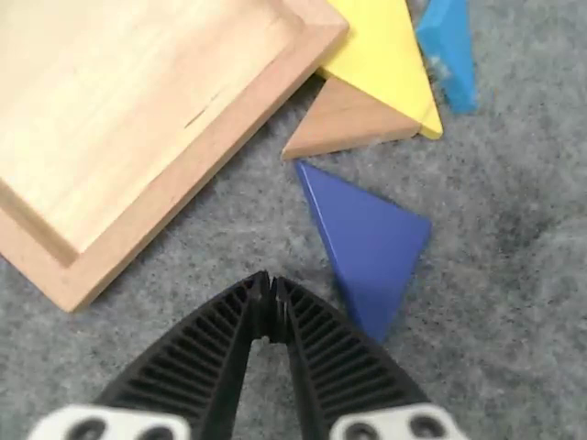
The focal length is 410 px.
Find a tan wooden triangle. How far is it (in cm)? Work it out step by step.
Position in the image: (345, 124)
Opposite edges: (340, 81), (353, 147)
Size in pixels = √((353 − 340)² + (147 − 81)²) = 67 px
Real size ≈ 2.3 cm
Depth = focal length × real size ÷ size in pixels = 410 × 2.3 ÷ 67 = 14.1 cm
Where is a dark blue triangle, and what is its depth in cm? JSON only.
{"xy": [367, 241], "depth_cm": 13.1}
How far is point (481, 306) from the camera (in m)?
0.142
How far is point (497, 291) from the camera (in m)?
0.144
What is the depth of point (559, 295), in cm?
14.6
